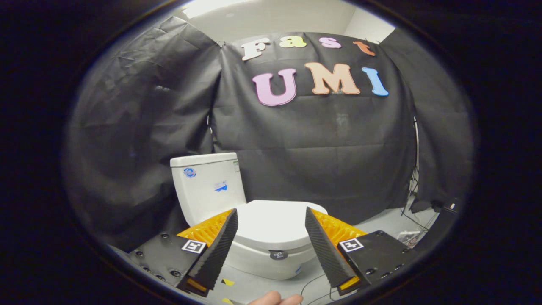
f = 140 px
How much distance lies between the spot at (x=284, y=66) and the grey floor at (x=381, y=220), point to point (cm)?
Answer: 151.3
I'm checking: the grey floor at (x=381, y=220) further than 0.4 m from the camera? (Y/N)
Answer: Y.
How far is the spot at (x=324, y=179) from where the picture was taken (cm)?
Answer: 78.6
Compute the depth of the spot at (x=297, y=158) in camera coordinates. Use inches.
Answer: 31.9
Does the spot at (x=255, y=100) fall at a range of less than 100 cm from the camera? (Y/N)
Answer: Y.
